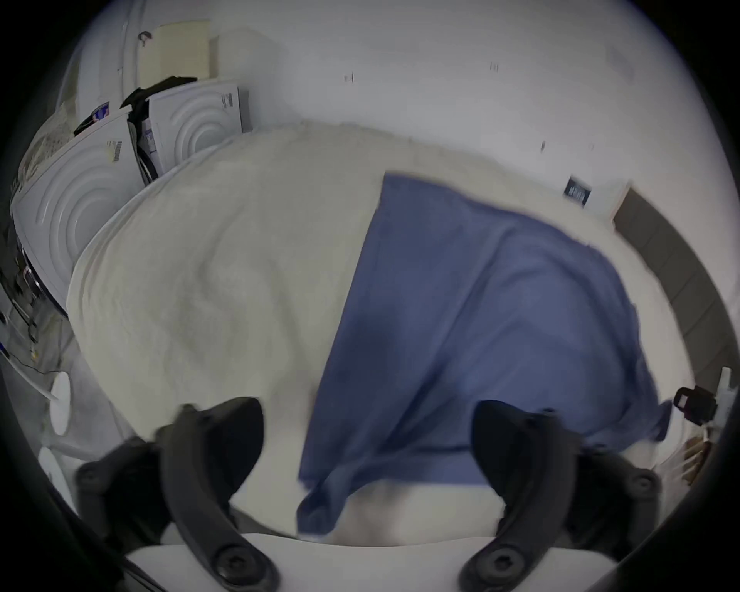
How far off is pixel (398, 313) from pixel (343, 212) (millimeters)? Just the number. 181
How far off is pixel (421, 273) from pixel (266, 339) (millimeters)? Just the number. 177
How far off is pixel (466, 443) from pixel (514, 146) (millimeters)? Just the number. 1213
how far away is pixel (343, 212) from the camera in this shot
I need it in millimeters. Just the number. 306
distance from camera to pixel (398, 313) (millimeters)? Just the number. 211
